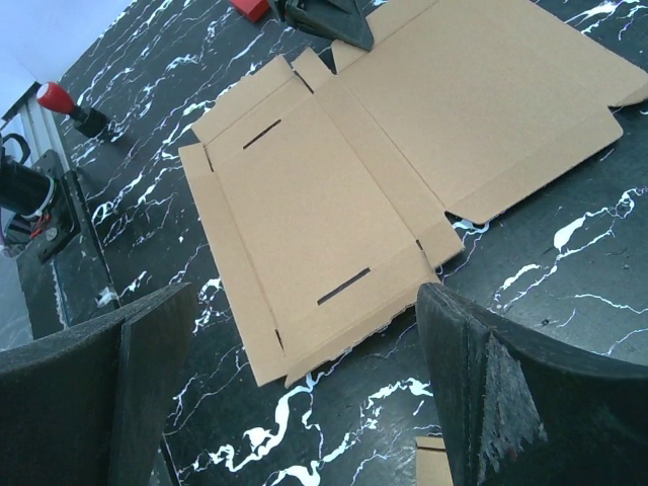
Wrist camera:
Operator: Estimate the camera's range to the spot at column 1, row 200.
Robot: 19.5 inches
Operator: Which is farther out, the spot at column 190, row 459 or the spot at column 393, row 393?
Robot: The spot at column 190, row 459
Operator: Next: depth of the spot at column 473, row 91 minus depth of the spot at column 515, row 278.
Robot: 2.5 inches
Operator: How long would a straight line from the spot at column 344, row 175 to the spot at column 1, row 200 be?
Robot: 17.7 inches
Operator: When you look at this photo, can you tell me which of the two, the spot at column 344, row 175 or the spot at column 226, row 181, is positioned farther away from the camera that took it?
Robot: The spot at column 226, row 181
Operator: Distance of the spot at column 473, row 91 relative to the spot at column 190, row 459?
Robot: 14.8 inches
